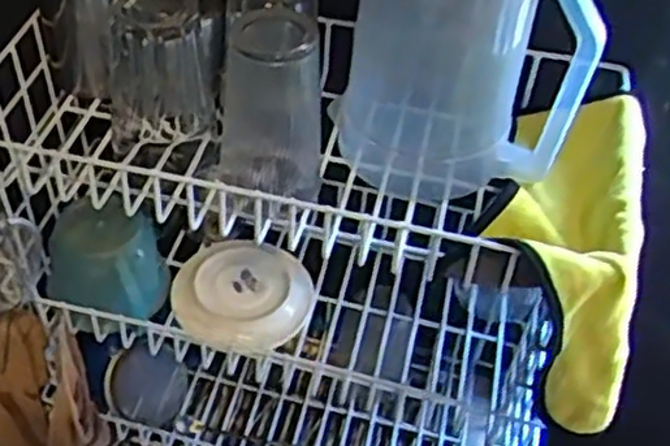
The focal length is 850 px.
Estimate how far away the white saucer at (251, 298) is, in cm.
82.5
